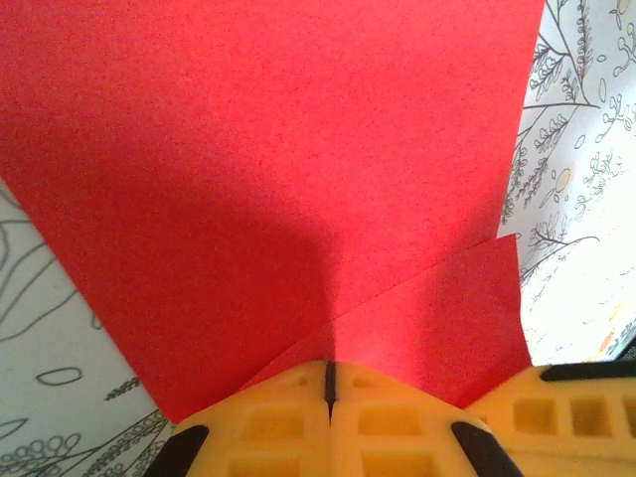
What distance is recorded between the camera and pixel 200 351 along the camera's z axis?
7.0cm

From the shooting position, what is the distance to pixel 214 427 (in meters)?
0.062

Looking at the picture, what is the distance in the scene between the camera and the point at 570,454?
0.088 m

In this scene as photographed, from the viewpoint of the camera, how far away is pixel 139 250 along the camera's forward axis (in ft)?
0.185

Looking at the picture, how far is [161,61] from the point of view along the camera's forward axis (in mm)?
49

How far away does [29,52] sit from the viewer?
0.042 metres

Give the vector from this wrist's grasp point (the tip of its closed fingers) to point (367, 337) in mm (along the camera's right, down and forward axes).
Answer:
(10, -10, 4)

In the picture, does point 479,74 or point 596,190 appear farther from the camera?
point 596,190

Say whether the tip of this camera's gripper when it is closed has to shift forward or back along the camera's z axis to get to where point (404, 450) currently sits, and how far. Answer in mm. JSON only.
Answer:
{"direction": "back", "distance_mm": 37}

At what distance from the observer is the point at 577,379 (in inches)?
4.01

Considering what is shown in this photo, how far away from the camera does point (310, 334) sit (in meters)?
0.085

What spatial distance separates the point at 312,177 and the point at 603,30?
4.27 inches

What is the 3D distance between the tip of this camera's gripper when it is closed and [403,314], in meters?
0.026

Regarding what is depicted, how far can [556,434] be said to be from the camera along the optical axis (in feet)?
0.307

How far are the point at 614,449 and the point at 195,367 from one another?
93 millimetres

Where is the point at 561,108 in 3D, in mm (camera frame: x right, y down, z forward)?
(73, -40, 116)

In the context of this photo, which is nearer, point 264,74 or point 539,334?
point 264,74

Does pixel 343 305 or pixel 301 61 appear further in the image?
pixel 343 305

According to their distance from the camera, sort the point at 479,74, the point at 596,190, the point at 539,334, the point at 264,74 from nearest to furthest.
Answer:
the point at 264,74, the point at 479,74, the point at 596,190, the point at 539,334

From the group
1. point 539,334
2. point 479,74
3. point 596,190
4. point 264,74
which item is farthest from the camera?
point 539,334

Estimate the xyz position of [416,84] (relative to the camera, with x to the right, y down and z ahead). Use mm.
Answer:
(19, -31, 77)

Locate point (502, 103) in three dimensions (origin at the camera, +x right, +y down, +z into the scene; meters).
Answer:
(0.045, -0.034, 0.096)

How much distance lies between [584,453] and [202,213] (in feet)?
0.323

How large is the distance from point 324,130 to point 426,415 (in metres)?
0.052

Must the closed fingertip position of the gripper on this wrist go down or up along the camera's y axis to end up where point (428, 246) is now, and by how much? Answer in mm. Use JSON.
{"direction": "up", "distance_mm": 32}

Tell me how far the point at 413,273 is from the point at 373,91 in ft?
0.159

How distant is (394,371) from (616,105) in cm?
12.6
